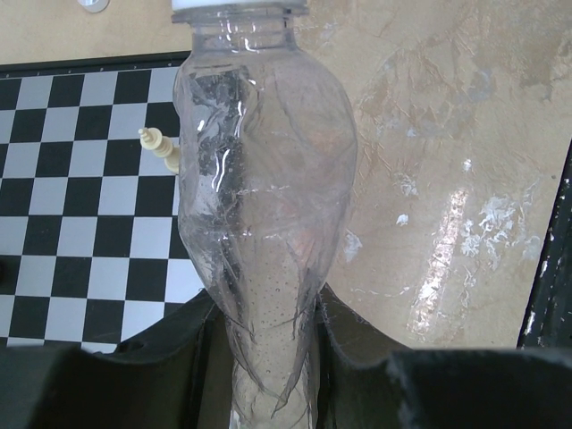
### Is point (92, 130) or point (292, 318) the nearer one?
point (292, 318)

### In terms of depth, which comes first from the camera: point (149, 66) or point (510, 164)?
point (510, 164)

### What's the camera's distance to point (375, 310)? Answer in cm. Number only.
27.8

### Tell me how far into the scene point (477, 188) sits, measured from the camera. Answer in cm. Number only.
28.4

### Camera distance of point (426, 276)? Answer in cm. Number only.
27.7

